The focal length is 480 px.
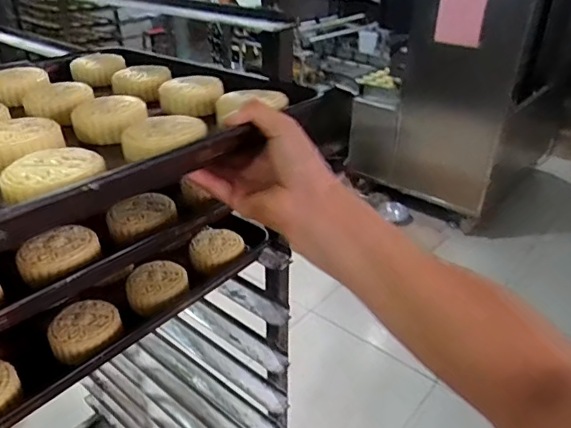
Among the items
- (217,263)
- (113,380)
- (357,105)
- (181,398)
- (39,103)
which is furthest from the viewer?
(357,105)

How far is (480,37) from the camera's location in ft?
6.525

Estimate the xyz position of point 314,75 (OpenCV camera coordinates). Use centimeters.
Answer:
(16.8, -80.6, 278.9)

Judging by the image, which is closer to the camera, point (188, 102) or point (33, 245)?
point (33, 245)

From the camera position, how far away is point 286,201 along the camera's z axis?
369mm

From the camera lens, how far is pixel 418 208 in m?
2.824

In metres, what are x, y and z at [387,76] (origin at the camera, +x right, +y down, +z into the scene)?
(0.582, -0.781, 2.718)

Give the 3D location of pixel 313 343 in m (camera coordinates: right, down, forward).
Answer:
(0.097, 0.448, 1.656)

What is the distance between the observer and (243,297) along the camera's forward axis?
68.7 cm

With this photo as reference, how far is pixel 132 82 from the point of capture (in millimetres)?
537

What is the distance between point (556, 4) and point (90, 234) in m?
2.518

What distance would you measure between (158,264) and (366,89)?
7.966ft

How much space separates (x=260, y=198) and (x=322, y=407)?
139.6 cm

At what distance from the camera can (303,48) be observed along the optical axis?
101.27 inches

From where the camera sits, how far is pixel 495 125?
7.898 ft

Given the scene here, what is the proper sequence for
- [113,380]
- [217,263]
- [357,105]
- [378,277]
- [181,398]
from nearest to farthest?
[378,277] → [217,263] → [181,398] → [113,380] → [357,105]

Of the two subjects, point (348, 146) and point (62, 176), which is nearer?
point (62, 176)

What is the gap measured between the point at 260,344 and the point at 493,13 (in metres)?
1.771

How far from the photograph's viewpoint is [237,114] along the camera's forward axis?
1.268 ft

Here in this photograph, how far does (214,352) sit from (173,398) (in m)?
0.289

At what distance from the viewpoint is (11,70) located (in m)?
0.557

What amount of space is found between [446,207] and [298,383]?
4.874 feet

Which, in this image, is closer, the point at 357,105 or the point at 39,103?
the point at 39,103
